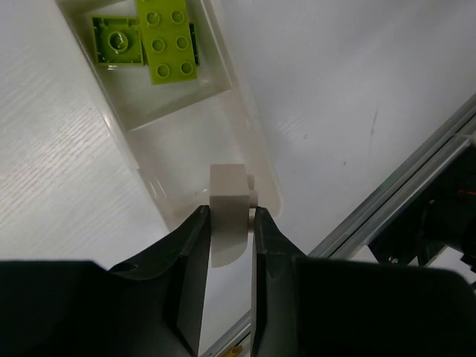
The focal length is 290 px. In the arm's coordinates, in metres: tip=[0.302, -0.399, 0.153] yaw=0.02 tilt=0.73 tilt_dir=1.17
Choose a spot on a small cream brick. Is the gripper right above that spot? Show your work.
Small cream brick: pixel (227, 195)
Going straight down, the gripper lands at: (226, 213)
Offset right in the picture ≈ -0.004 m
Offset up in the picture ≈ 0.013 m
Picture right, in the arm's axes = (cos(yaw), sin(yaw)) = (cos(0.02), sin(0.02)) = (1.000, 0.020)
Picture up, in the arm's axes = (-sin(yaw), cos(yaw)) = (-0.020, 1.000)
Move = offset right × picture right + offset up × picture up = -0.004 × (1.000, 0.020) + 0.013 × (-0.020, 1.000) = (-0.004, 0.013) m
New position = tip + move = (0.302, -0.399) + (-0.004, 0.013) = (0.298, -0.386) m
Length of the move = √((-0.004)² + 0.013²) = 0.014 m
Lined up (within 0.02 m)? 0.014 < 0.02, so yes
